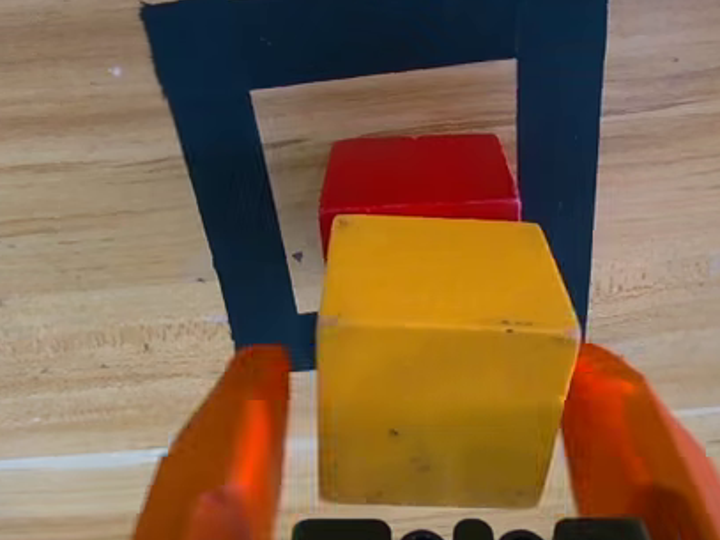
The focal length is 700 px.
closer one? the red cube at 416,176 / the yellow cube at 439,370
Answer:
Closer: the yellow cube
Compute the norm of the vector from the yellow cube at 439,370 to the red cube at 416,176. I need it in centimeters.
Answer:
roughly 5.6 cm
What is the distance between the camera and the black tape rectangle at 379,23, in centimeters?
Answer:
That's 15.4 cm.
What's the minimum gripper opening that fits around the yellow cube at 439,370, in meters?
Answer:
Best guess: 0.040 m.
